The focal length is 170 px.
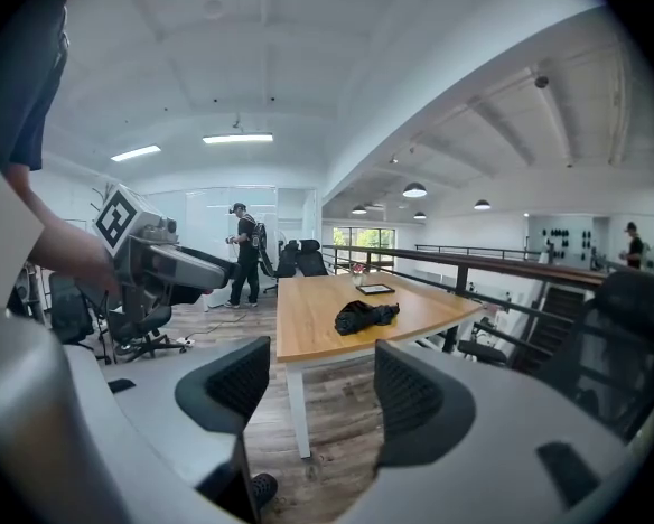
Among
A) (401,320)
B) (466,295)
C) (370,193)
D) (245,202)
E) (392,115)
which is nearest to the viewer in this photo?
(401,320)

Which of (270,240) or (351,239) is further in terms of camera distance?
(351,239)

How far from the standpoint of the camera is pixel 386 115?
4.603 feet

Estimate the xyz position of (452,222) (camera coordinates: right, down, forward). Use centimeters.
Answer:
(470.5, -146.6, 543.3)

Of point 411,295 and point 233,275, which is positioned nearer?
point 233,275

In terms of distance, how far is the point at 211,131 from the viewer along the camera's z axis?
2679 millimetres

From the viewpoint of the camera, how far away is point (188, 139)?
270.0cm

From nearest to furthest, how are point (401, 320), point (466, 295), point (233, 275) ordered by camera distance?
point (233, 275) < point (401, 320) < point (466, 295)

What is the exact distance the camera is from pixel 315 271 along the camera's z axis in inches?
85.29

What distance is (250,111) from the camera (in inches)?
94.77

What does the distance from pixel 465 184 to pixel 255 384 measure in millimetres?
7249

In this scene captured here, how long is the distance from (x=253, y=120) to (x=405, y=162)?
13.471 feet

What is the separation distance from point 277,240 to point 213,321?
234.4 cm

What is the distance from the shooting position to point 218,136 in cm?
206.7

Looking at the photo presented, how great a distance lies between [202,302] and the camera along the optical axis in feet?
8.491

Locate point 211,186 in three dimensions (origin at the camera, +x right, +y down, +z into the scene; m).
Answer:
(-2.661, -1.749, 3.223)

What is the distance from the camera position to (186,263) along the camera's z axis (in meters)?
0.146

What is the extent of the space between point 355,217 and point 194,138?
5.380 meters

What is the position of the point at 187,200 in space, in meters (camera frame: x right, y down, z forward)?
(-3.255, -1.433, 3.128)

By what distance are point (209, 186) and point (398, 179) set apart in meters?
5.772

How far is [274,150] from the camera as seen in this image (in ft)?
11.149

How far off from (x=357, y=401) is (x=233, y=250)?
12.331 ft

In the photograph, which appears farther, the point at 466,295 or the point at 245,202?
the point at 245,202
